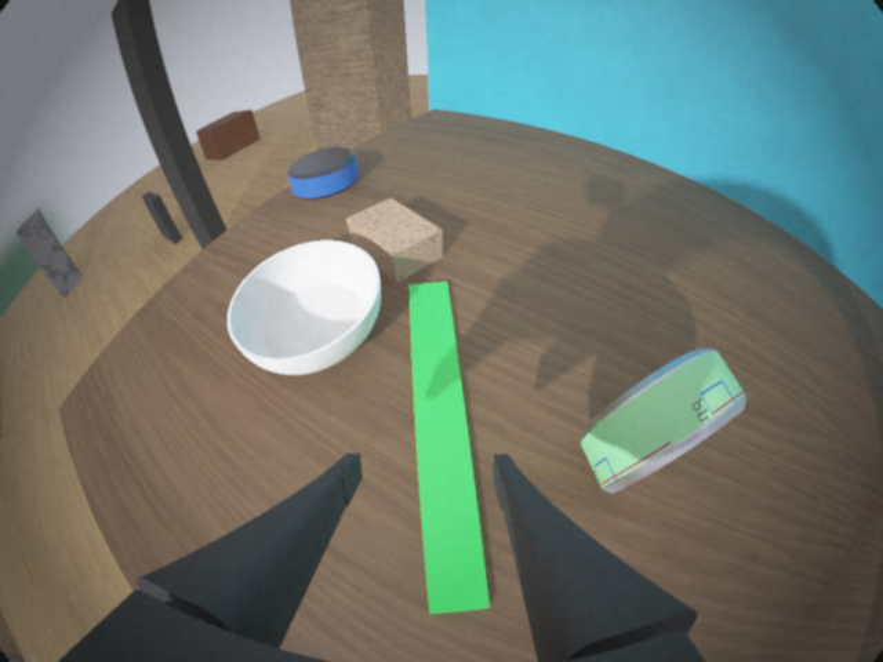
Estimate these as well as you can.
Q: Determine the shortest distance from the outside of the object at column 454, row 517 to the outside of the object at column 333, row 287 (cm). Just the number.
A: 2.4
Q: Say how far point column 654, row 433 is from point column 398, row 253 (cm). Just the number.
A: 19.9
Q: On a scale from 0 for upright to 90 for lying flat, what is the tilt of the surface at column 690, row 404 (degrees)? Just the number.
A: 68
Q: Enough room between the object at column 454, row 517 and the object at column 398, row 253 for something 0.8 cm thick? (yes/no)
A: yes
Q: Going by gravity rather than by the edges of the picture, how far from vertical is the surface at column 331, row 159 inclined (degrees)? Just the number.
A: 89
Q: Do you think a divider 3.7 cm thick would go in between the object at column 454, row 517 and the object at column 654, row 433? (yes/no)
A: yes
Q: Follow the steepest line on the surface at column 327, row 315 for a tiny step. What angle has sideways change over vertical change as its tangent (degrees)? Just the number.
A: 90
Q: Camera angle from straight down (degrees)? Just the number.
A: 38
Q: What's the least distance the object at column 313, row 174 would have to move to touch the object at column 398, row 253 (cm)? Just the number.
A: 10.0
